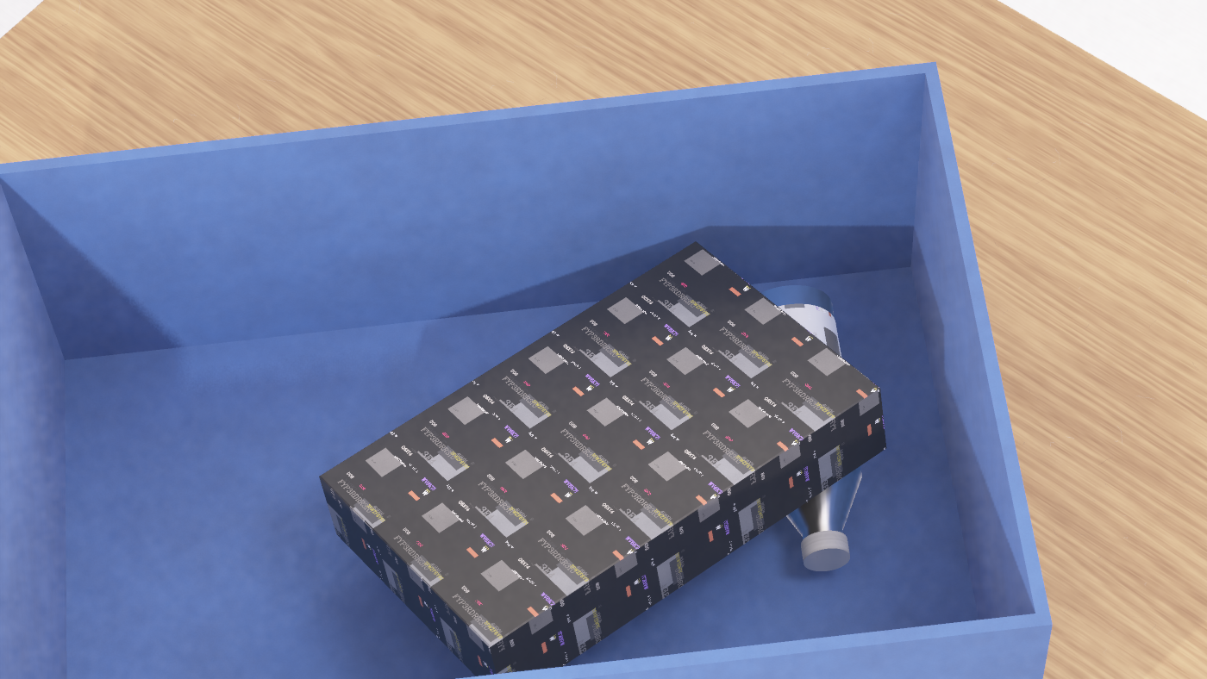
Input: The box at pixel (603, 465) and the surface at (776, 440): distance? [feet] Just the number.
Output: 0.4
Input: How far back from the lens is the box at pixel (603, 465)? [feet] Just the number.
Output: 6.1
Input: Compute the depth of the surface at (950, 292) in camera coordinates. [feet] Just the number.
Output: 6.2
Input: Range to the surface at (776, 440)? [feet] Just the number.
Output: 6.1
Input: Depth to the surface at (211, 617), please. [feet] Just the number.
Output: 6.4
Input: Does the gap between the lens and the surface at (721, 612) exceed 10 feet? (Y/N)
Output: N.
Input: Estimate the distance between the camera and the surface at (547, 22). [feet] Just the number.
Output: 7.2
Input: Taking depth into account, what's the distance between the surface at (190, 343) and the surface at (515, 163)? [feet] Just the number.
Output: 0.9
